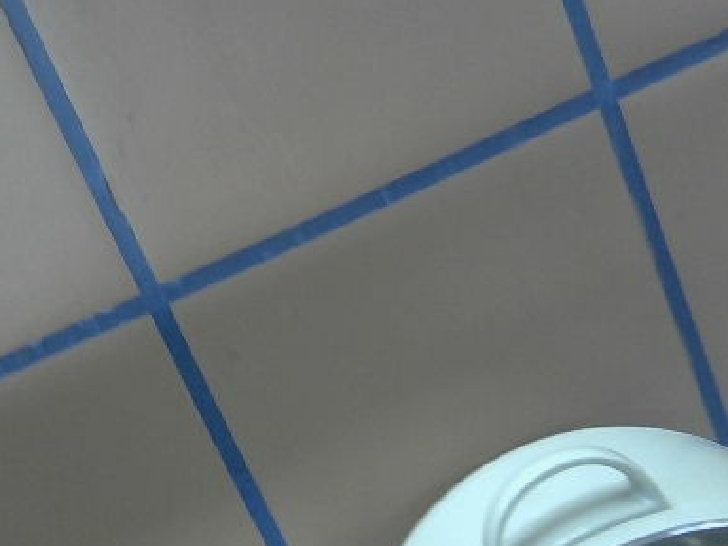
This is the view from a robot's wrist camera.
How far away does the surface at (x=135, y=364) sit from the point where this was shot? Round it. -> Approximately 42 cm.
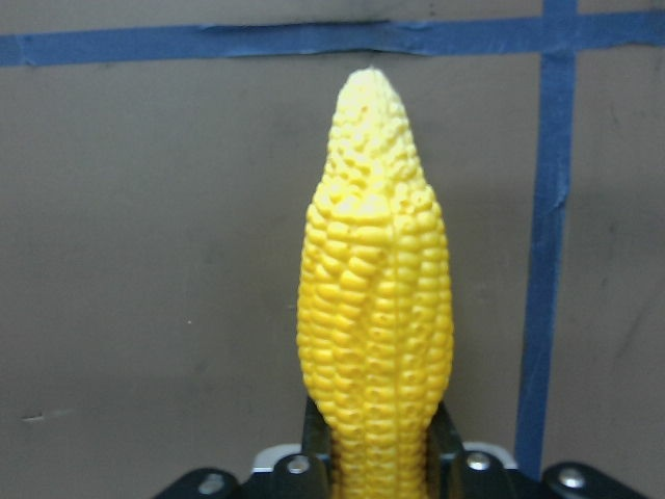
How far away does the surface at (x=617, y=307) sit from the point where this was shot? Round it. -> Approximately 16 cm.
